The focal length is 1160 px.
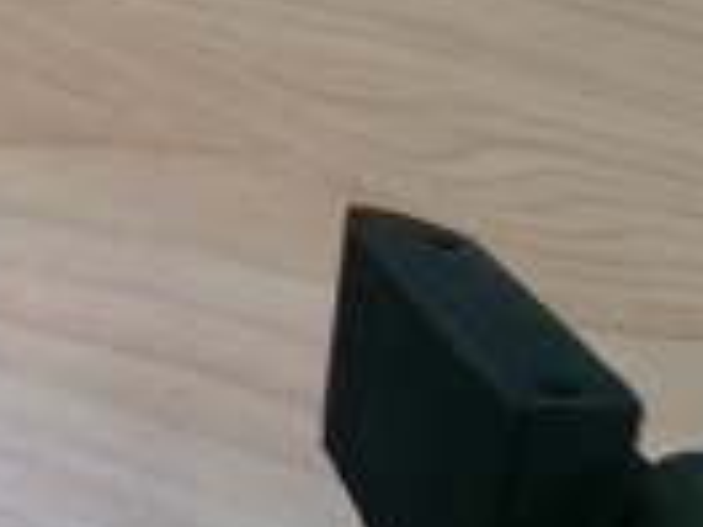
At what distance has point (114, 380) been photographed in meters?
0.16

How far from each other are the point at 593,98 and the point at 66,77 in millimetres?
95

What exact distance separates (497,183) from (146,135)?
5.9 centimetres

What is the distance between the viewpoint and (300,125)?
0.671ft

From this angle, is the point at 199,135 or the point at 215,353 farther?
the point at 199,135

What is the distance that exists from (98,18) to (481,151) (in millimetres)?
72

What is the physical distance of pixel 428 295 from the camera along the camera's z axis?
0.09 meters

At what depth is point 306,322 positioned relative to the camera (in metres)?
0.18

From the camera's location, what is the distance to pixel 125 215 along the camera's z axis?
0.18 metres

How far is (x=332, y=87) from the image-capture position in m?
0.21

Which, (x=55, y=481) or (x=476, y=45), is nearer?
(x=55, y=481)

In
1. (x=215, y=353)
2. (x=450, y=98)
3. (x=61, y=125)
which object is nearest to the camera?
(x=215, y=353)

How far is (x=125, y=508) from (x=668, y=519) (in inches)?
3.60

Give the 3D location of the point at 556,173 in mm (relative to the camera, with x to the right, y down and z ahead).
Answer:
(33, -15, 211)

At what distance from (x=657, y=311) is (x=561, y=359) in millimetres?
116

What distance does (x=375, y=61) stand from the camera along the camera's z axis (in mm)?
220

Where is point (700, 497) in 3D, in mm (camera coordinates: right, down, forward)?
(20, 14, 75)

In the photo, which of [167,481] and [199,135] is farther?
[199,135]

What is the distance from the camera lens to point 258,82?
0.21m

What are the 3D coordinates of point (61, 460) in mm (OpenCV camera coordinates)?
(-39, 27, 152)

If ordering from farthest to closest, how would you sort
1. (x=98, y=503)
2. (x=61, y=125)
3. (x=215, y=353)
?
(x=61, y=125)
(x=215, y=353)
(x=98, y=503)

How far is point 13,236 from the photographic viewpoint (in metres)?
0.17
